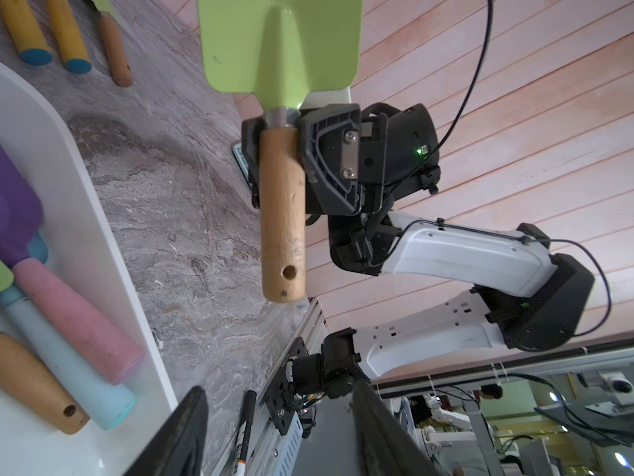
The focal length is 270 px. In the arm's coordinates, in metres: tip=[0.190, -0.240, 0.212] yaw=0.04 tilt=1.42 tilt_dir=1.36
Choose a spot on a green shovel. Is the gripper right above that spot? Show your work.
Green shovel: at (283, 214)
Spot straight below the gripper: (18, 457)
Error right in the picture ≈ -0.020 m, after correcting for the viewing angle (in raw pixels, the point is right of the landing spot)
Error up in the picture ≈ 0.066 m
Picture right, in the arm's axes = (cos(yaw), sin(yaw)) = (cos(0.04), sin(0.04)) = (0.999, 0.040)
Picture up, in the arm's axes = (-sin(yaw), cos(yaw)) = (-0.040, 0.999)
Move = error right × picture right + error up × picture up = -0.020 × (0.999, 0.040) + 0.066 × (-0.040, 0.999) = (-0.023, 0.065) m
Goal = tip + move = (0.190, -0.240) + (-0.023, 0.065) = (0.167, -0.175) m
Length of the move = √((-0.023)² + 0.065²) = 0.069 m
Lined up (within 0.02 m)? 0.069 ≥ 0.02, so no
